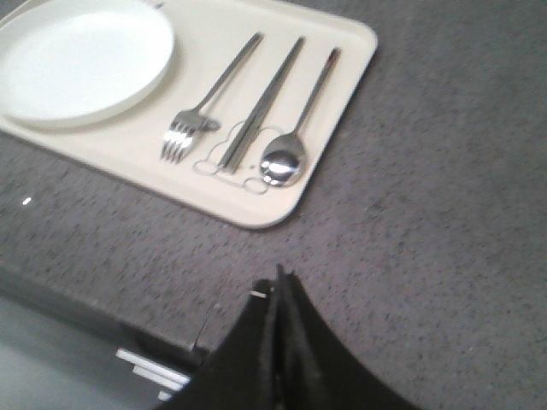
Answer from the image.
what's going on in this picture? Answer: a cream tray holding a white plate, a fork, chopsticks and a spoon sits on a dark grey surface, with a dark gripper poking in at the bottom.
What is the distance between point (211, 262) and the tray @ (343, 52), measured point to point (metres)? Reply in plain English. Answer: Around 0.266m.
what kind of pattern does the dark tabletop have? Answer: fine grey speckles
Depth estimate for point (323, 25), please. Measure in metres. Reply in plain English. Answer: Somewhere near 0.460m.
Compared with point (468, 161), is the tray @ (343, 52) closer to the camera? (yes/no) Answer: no
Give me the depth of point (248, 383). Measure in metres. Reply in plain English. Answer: 0.068m from the camera.
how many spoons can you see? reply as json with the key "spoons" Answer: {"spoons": 1}
